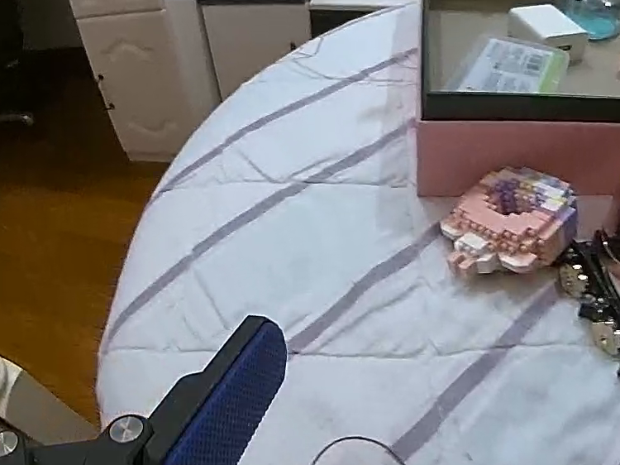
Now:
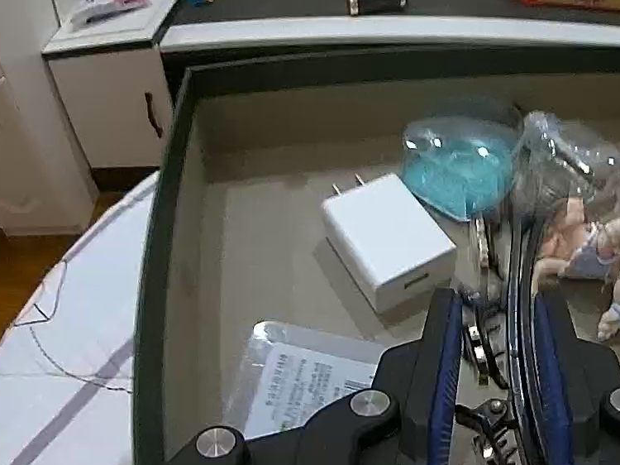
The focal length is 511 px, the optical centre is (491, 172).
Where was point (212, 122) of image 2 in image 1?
out of view
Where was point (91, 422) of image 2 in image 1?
[341, 97]
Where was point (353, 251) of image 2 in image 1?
[528, 27]
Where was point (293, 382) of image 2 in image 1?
[503, 51]
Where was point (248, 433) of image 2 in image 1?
[475, 64]
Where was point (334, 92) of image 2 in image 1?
out of view
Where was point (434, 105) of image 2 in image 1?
out of view
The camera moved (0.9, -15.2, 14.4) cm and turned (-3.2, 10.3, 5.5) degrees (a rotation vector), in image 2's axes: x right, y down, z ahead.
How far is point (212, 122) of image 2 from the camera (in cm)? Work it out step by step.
Same point in image 1: out of view, so can't triangulate
Depth: about 22.8 cm
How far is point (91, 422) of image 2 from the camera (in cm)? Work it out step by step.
Same point in image 1: (341, 97)
Lens distortion: too large to triangulate
Depth: about 13.8 cm
